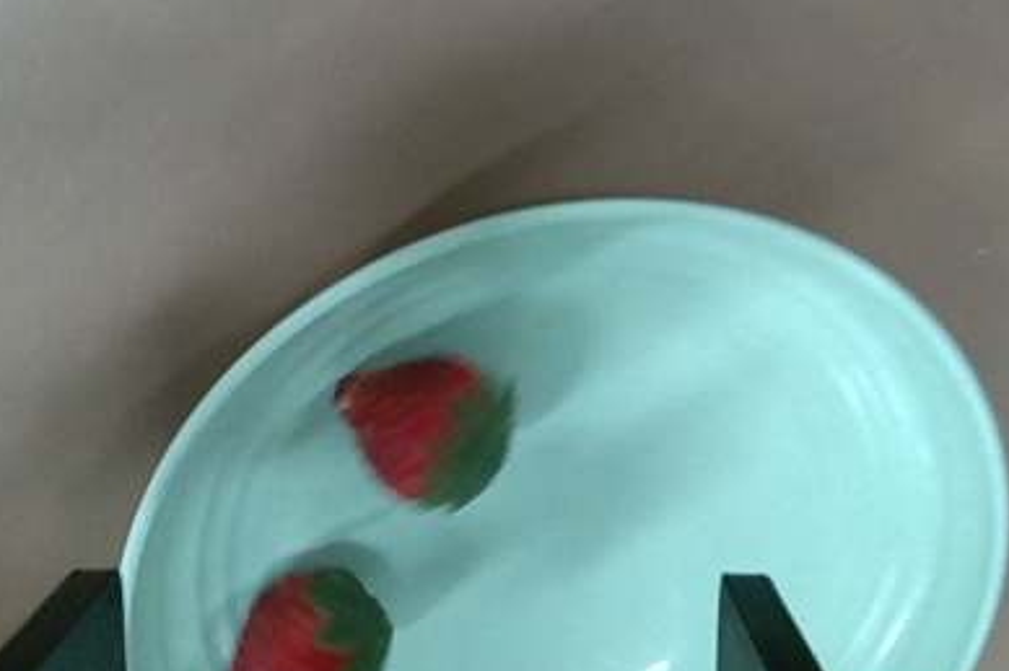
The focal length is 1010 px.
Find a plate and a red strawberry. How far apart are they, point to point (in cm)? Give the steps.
Plate: pixel (743, 405), depth ~ 22.7 cm
Red strawberry: pixel (315, 633), depth ~ 21.9 cm
Offset in the image plane ~ 10.7 cm
Depth offset = 22.7 - 21.9 = 0.8 cm
Straight-line distance = sqrt(offset in the image plane**2 + depth offset**2) = sqrt(10.7**2 + 0.8**2) = 10.7 cm
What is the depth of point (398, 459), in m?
0.207
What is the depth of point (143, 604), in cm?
20.5
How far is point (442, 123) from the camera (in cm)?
20.4
